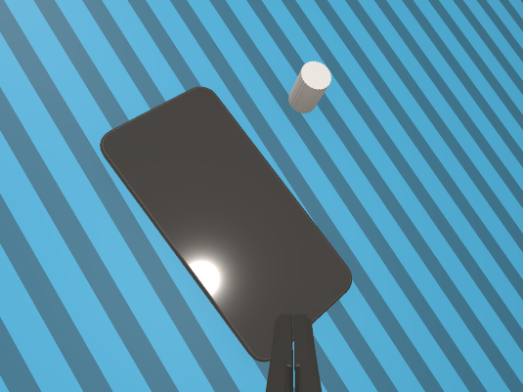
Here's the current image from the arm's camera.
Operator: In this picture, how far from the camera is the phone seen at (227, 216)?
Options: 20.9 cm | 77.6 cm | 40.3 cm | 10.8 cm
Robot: 20.9 cm
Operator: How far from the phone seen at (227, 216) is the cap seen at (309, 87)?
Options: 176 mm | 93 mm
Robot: 93 mm
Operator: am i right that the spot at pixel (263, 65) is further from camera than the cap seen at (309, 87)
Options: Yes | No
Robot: Yes
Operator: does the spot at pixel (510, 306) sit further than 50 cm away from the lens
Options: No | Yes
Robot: No
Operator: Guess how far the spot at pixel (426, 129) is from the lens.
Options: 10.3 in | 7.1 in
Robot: 10.3 in
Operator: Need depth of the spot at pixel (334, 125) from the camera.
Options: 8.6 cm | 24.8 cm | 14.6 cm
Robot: 24.8 cm
